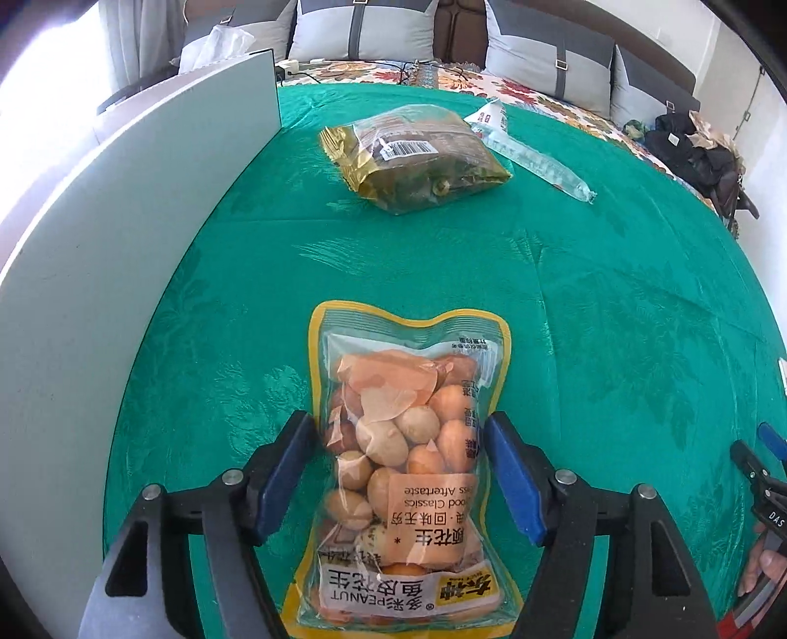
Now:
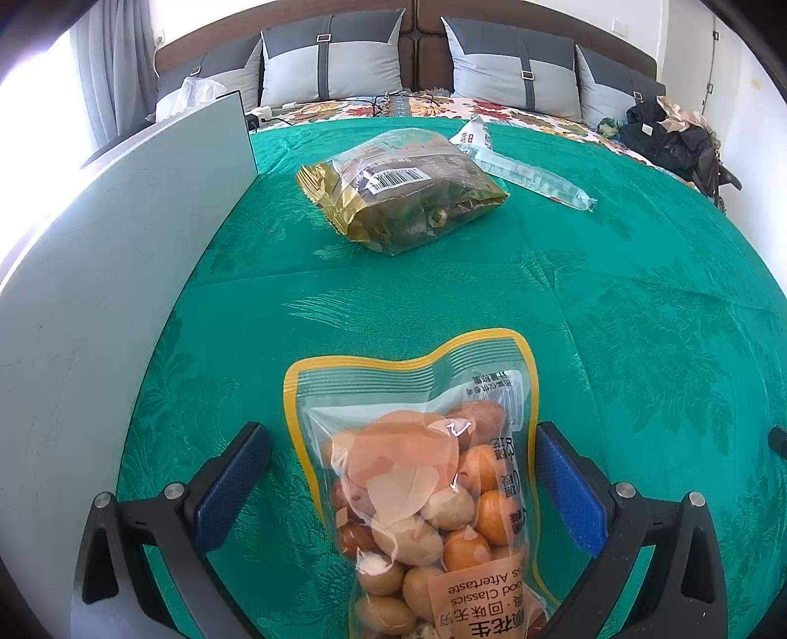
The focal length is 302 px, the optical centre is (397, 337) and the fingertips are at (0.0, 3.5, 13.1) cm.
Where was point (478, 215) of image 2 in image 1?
[480, 190]
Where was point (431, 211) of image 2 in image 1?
[435, 181]
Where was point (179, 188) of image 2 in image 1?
[209, 135]
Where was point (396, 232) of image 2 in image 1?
[402, 195]
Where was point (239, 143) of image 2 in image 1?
[267, 100]
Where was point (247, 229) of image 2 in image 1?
[267, 177]
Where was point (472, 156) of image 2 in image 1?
[485, 136]
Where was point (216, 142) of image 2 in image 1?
[245, 98]
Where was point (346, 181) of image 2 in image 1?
[363, 145]
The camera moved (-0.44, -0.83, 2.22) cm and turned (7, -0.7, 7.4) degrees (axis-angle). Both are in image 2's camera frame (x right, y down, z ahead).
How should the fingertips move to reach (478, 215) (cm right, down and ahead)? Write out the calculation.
In image 1: (480, 190)
Lens distortion: large, but it mostly cancels out here
With the camera's turn undone = (480, 190) rotated by (-7, 0.7, -7.4) degrees = (463, 224)
Disparity in x = 463 - 478 = -15 px
Pixels from centre = 463 - 397 = 66 px
Depth = (focal length · move right - pixels from centre · move ahead) / disparity = (302 · (-0.44) - 66 · 2.22) / (-15) = (-132.88 - 146.52) / (-15) = -279.4 / (-15) = 18.6 cm
Right of the camera ≈ 5.4 cm
Down from the camera ≈ -8.2 cm
Offset = (right, down, depth) - fingertips = (5.4, -8.2, 18.6) - (0.0, 3.5, 13.1) = (5.4, -11.7, 5.5) cm
Between the fingers? no
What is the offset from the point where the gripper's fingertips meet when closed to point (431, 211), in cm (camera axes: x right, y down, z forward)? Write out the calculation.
In image 1: (435, 181)
Lens distortion: large, but it mostly cancels out here
With the camera's turn undone = (435, 181) rotated by (-7, 0.7, -7.4) degrees = (420, 221)
Disparity in x = 420 - 431 = -11 px
Pixels from centre = 420 - 397 = 23 px
Depth = (focal length · move right - pixels from centre · move ahead) / disparity = (302 · (-0.44) - 23 · 2.22) / (-11) = (-132.88 - 51.06) / (-11) = -183.94 / (-11) = 16.7 cm
Right of the camera ≈ 2.0 cm
Down from the camera ≈ -7.4 cm
Offset = (right, down, depth) - fingertips = (2.0, -7.4, 16.7) - (0.0, 3.5, 13.1) = (2.0, -10.9, 3.6) cm
Between the fingers? no
